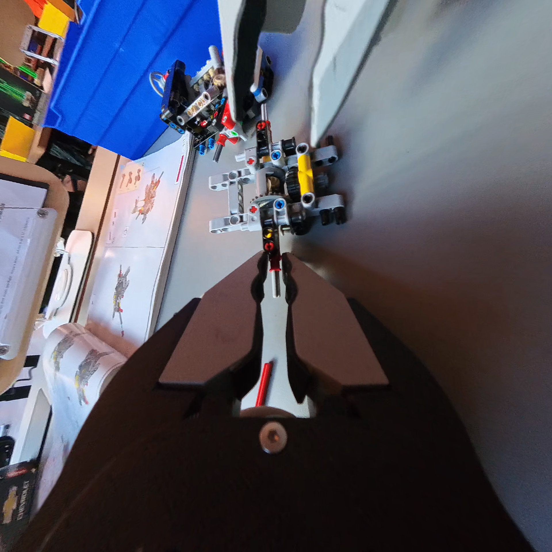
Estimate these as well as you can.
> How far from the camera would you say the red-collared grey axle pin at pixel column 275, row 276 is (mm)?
Its depth is about 135 mm.
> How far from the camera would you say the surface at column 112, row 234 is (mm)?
Its depth is about 346 mm.
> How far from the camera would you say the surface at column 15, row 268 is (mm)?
Its depth is about 322 mm.
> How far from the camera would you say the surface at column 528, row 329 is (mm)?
Its depth is about 85 mm.
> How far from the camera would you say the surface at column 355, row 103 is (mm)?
Its depth is about 146 mm.
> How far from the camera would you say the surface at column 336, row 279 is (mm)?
Its depth is about 132 mm.
